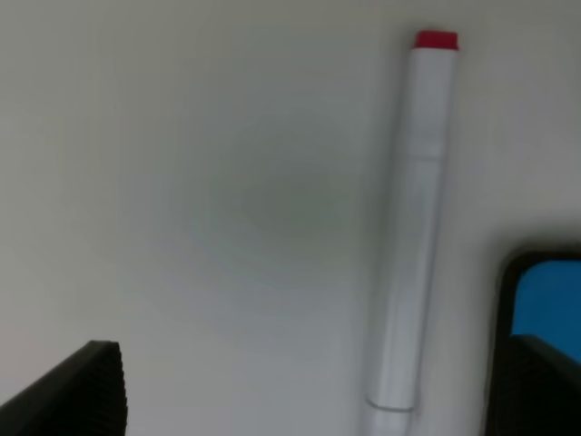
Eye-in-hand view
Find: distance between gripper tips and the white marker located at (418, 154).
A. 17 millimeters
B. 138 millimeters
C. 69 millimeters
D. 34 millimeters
C
